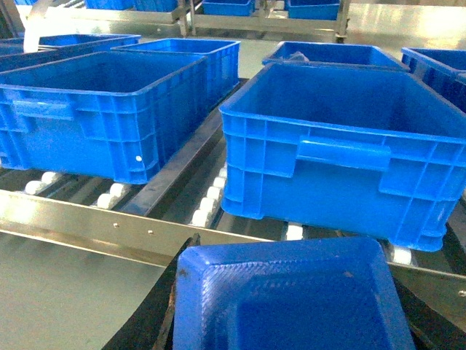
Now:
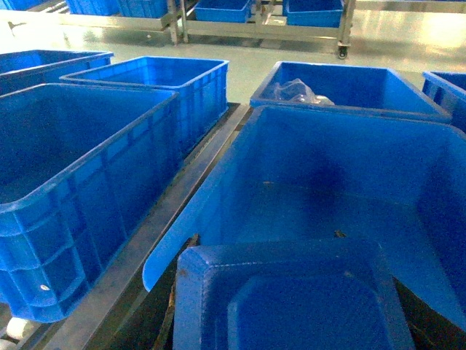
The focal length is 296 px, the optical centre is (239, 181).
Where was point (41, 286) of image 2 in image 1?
[136, 157]
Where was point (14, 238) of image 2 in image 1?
[129, 116]
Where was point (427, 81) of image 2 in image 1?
[405, 55]
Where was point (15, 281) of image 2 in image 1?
[123, 150]
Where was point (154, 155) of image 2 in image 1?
[192, 98]
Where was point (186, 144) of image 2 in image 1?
[210, 101]
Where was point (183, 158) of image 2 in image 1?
[208, 111]
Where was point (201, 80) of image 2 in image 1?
[221, 52]
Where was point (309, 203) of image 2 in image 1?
hidden
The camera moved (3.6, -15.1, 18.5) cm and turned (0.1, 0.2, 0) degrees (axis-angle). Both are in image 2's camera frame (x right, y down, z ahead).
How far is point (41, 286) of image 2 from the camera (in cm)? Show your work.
In image 1: (136, 157)
Lens distortion: small
Without the rotation = (136, 157) rotated by (-0.1, -0.2, 0) degrees = (135, 157)
Shift in y = 157 - 286 = -129 px
Pixels from centre = 157 - 181 = -24 px
Depth = (focal length * move down - pixels from centre * move ahead) / shift = (296 * (-15.1) - (-24) * 18.5) / (-129) = (-4469.6 - (-444)) / (-129) = -4025.6 / (-129) = 31.2 cm
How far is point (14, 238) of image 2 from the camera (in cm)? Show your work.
In image 1: (129, 116)
Lens distortion: small
Without the rotation = (129, 116) rotated by (-0.1, -0.2, 0) degrees = (128, 116)
Shift in y = 116 - 238 = -122 px
Pixels from centre = 116 - 181 = -65 px
Depth = (focal length * move down - pixels from centre * move ahead) / shift = (296 * (-15.1) - (-65) * 18.5) / (-122) = (-4469.6 - (-1202.5)) / (-122) = -3267.1 / (-122) = 26.8 cm
